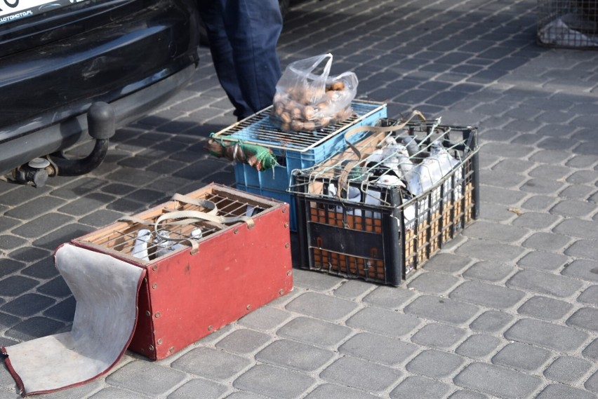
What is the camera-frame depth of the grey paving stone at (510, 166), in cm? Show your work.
Opposite edges: (493, 166), (532, 165)
Physical span across the line of sight ≈ 22.2 cm
Span in the image = √((532 - 493)² + (166 - 165)²) = 39 px
Focal length ≈ 890 px
Depth = focal length · physical span / span in the image = 890 · 22.2 / 39 = 506.6 cm
